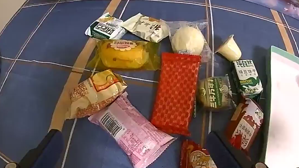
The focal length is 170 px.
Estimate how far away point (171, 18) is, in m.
0.33
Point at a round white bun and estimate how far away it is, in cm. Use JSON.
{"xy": [188, 42], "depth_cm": 25.0}
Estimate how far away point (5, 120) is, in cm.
26.3
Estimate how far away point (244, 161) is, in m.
0.06
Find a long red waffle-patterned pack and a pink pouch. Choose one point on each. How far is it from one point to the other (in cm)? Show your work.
Long red waffle-patterned pack: pixel (175, 93), depth ≈ 22.8 cm
Pink pouch: pixel (132, 135), depth ≈ 19.1 cm
Gap in the image plane ≈ 7.5 cm
Depth gap = 22.8 - 19.1 = 3.7 cm
Distance = √(gap in the image plane² + depth gap²) = √(7.5² + 3.7²) = 8.4 cm
